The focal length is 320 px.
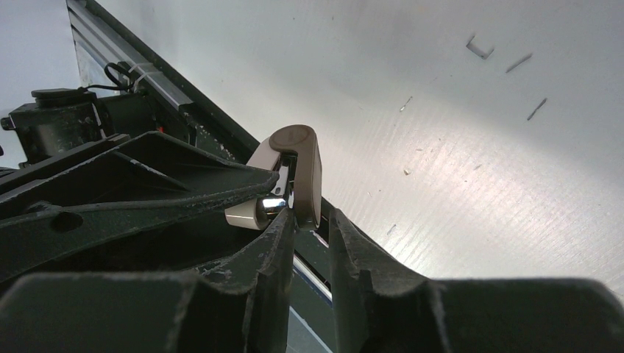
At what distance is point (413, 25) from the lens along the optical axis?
18.4 cm

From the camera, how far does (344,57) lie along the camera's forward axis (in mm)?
222

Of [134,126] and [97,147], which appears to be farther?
[134,126]

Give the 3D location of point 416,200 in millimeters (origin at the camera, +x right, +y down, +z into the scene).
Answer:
(71, 16, 220)

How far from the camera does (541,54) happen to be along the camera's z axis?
150 millimetres

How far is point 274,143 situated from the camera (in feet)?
0.530

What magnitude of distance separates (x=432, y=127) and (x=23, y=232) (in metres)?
0.202

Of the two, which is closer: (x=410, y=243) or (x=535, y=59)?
(x=535, y=59)

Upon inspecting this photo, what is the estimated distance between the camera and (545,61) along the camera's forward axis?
0.150 metres

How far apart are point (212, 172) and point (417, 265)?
0.551 ft

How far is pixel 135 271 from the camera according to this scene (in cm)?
14.3

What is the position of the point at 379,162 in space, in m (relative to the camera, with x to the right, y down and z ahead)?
(0.047, -0.011, 0.231)

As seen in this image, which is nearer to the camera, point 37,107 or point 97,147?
point 97,147

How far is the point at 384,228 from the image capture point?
0.247m

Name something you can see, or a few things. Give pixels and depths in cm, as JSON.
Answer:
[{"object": "stapler", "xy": [294, 165], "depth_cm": 15.2}]

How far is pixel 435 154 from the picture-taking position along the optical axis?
201 mm

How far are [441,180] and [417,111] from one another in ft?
0.154

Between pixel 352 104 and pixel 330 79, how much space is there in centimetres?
2.6
